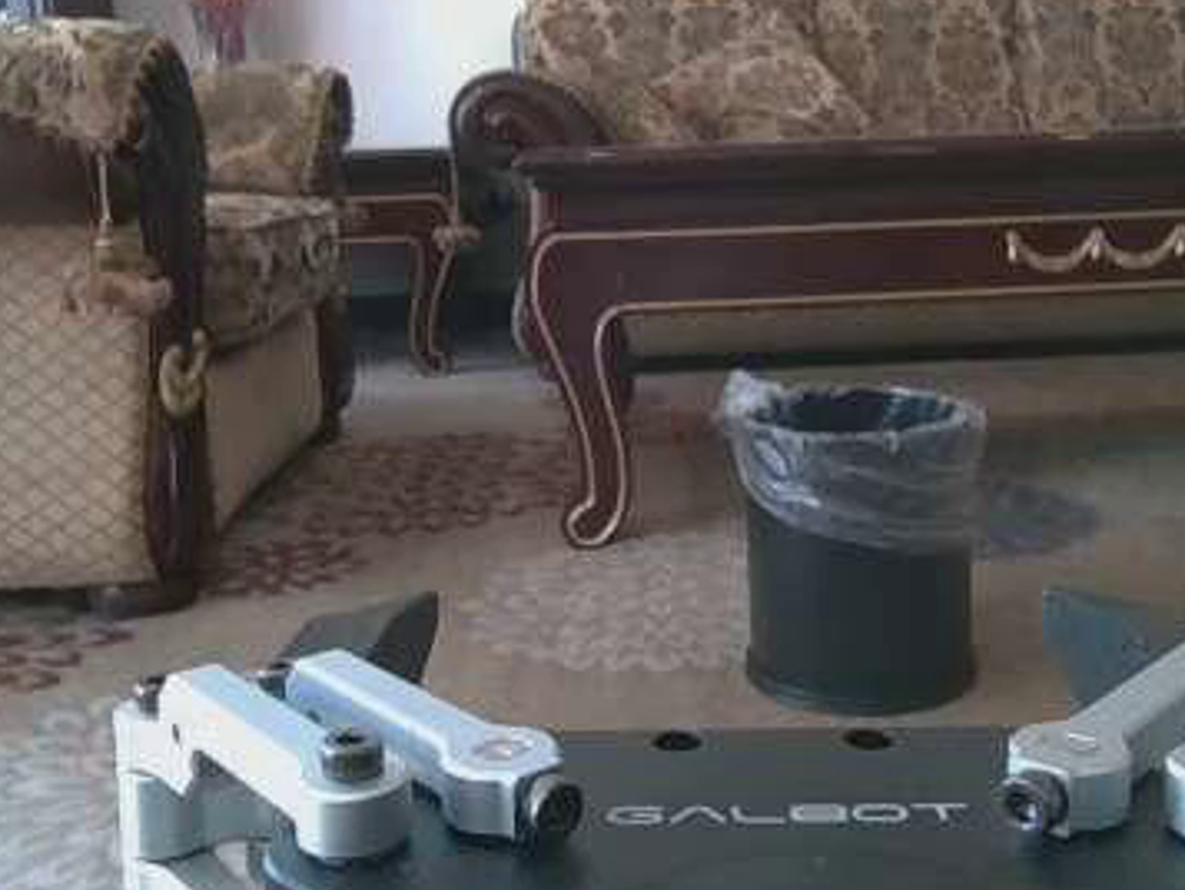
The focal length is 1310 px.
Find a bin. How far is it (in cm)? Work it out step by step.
Position in the image: (861, 542)
Opposite edges: (749, 541), (975, 549)
Size in pixels = sqrt((975 - 749)^2 + (549 - 541)^2) = 226 px
Real size ≈ 20.9 cm
Depth = focal length * real size / size in pixels = 1310 * 20.9 / 226 = 121.1 cm
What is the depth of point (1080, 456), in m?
2.050
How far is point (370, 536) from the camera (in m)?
1.773
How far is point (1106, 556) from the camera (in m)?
1.587
